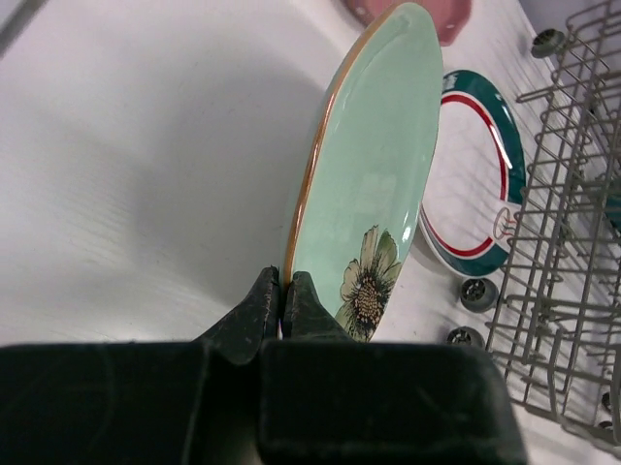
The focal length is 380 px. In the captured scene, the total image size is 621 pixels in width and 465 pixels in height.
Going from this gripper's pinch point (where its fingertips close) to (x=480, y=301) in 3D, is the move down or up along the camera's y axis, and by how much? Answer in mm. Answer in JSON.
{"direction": "down", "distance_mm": 45}

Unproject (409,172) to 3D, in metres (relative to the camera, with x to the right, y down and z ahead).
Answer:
(0.068, -0.040, 0.242)

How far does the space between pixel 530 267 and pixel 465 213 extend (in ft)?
0.412

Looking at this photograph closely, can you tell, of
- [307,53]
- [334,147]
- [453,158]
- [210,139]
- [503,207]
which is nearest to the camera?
[334,147]

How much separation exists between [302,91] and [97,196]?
0.155m

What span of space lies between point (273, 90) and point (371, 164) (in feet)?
0.321

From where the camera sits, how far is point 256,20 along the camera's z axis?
25.2 centimetres

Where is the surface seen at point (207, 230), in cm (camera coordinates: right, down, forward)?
(-5.8, -0.4, 23.1)

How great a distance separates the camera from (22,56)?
7.05 inches

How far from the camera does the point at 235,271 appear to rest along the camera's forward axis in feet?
0.793

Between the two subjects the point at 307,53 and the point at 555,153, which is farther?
the point at 555,153

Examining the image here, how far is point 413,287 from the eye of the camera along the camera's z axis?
1.124ft

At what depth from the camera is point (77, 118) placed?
0.628 feet

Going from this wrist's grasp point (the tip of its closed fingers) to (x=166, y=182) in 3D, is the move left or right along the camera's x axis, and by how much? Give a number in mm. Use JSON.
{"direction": "left", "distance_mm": 73}

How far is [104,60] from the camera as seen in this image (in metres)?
0.199

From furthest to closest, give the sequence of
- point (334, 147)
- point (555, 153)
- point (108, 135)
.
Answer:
point (555, 153)
point (108, 135)
point (334, 147)

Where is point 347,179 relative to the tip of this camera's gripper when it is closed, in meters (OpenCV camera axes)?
(0.028, -0.045, 0.042)

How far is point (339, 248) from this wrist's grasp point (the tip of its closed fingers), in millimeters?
63

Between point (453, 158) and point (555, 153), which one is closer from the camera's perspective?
point (453, 158)

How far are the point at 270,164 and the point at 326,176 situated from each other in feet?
0.311

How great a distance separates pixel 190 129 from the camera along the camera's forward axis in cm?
22.6

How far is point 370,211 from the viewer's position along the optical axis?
22.5 centimetres

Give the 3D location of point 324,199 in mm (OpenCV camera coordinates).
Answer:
(10, -17, 175)

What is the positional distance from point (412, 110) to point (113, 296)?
192 mm

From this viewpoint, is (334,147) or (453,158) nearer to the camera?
(334,147)

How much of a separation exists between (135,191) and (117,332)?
7.7 centimetres

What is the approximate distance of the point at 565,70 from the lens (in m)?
0.467
